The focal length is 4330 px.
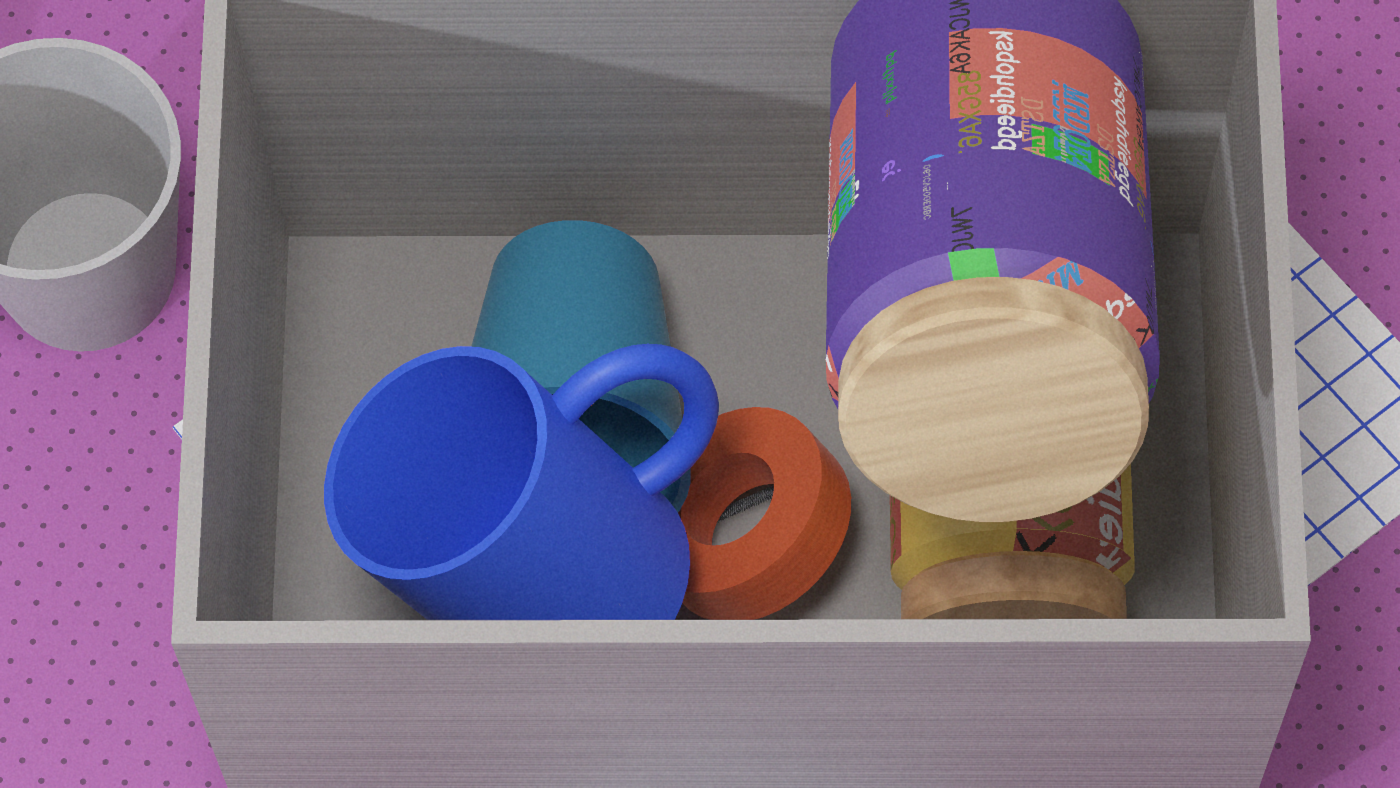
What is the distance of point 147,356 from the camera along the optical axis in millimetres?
1359

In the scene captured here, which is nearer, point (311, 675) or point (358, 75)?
point (311, 675)

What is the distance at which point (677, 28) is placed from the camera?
1.24 metres

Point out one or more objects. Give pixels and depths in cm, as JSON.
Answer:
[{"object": "mug", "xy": [475, 463], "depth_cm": 127.1}]

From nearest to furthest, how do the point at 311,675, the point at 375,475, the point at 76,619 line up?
the point at 311,675, the point at 375,475, the point at 76,619

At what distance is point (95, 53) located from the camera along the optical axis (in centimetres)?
130.7

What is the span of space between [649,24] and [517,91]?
0.06 m

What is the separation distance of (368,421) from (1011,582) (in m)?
0.19

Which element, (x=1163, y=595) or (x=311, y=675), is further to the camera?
(x=1163, y=595)

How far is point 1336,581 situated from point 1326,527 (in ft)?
0.06

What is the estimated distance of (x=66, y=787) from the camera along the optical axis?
1.31 metres

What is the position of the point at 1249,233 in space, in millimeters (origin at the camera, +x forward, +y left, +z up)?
(1221, -155, 45)

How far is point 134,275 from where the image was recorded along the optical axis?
1.31m

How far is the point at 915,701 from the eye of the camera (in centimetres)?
118.4

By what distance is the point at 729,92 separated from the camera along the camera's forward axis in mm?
1274

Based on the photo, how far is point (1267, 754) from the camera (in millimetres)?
1228

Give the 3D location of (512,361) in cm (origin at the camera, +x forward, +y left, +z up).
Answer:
(121.3, 5.3, 0.9)

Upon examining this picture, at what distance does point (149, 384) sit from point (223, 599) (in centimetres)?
17.0
